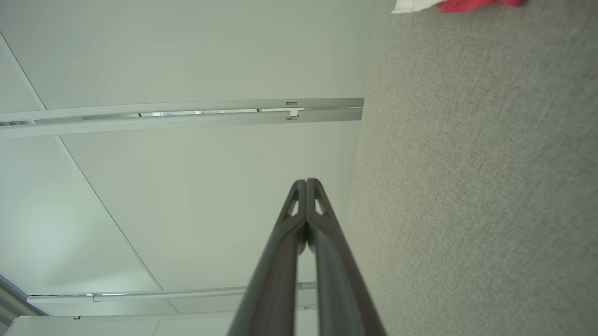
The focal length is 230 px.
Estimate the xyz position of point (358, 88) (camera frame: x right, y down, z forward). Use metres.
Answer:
(0.177, -0.239, 0.692)

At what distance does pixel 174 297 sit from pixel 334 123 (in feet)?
3.932

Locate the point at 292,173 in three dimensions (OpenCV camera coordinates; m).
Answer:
(-0.024, 0.021, 0.819)

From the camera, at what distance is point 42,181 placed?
2.447ft

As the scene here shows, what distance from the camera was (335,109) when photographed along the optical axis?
0.710 metres

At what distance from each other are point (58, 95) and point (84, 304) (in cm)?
119.3

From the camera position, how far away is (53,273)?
1.026m

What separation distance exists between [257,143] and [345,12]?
1.428 ft

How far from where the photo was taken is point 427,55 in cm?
20.3

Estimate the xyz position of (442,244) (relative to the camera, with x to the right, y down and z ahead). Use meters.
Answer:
(0.121, 0.066, 0.193)

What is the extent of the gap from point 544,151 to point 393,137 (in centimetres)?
16.2

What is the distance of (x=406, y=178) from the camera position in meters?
0.245

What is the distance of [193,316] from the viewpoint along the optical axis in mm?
1257

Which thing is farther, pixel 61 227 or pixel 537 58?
pixel 61 227

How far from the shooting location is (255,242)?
3.245 ft

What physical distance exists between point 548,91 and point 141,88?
2.610 feet

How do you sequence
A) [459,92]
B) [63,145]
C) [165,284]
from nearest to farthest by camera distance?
1. [459,92]
2. [63,145]
3. [165,284]

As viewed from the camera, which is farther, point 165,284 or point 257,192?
point 165,284

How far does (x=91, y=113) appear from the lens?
0.656 m

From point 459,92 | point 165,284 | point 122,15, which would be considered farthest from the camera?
point 165,284

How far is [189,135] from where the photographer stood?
705 millimetres

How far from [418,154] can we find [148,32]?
0.684 meters

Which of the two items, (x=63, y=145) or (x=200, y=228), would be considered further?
(x=200, y=228)
